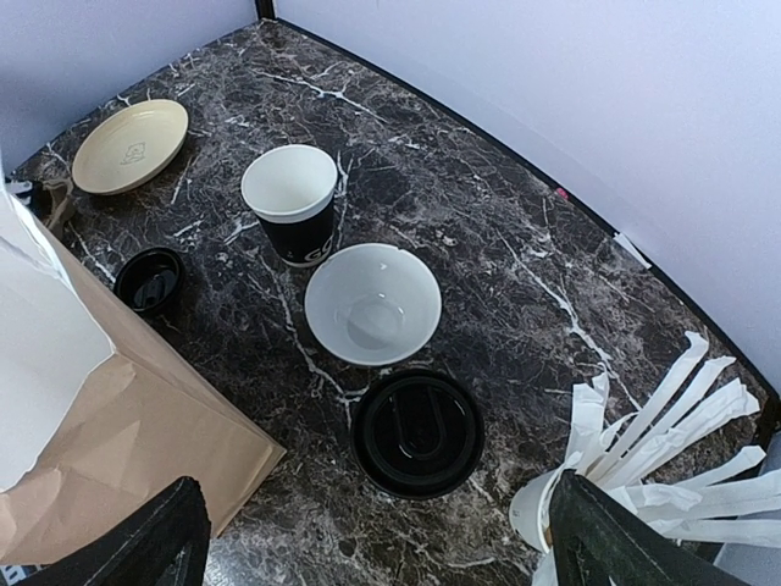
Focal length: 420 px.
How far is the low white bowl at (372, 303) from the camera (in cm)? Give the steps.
Physical span ≈ 11.5 cm
Opposite edges: (321, 343), (425, 265)
Span in pixels = √((425 − 321)² + (343 − 265)²) = 130 px
Depth = focal length × physical span ÷ span in pixels = 420 × 11.5 ÷ 130 = 37.2 cm
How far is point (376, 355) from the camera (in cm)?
35.9
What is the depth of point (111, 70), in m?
0.62
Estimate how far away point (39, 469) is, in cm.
10.3
